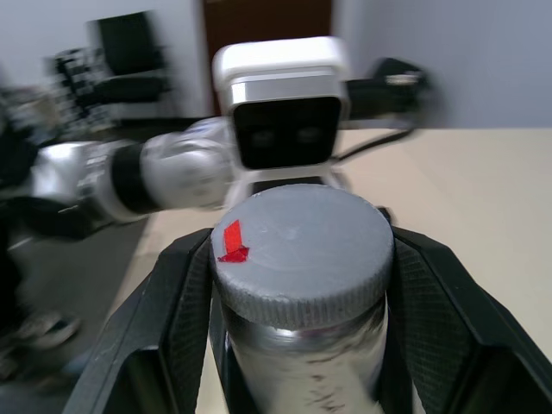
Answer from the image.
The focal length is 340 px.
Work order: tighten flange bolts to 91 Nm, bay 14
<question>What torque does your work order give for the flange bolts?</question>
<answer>91 Nm</answer>
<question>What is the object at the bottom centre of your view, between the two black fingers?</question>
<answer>It is a cylindrical container with a grey ribbed lid.</answer>
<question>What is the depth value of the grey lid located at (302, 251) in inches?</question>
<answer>about 3.2 inches</answer>
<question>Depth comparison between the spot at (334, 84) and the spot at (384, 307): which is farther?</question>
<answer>the spot at (334, 84)</answer>
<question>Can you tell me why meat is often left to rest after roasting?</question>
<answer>Resting lets the juices settle back through the meat, so less runs out when it is carved.</answer>
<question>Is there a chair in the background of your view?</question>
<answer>Yes, there is.</answer>
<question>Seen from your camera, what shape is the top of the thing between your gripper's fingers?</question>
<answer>Round</answer>
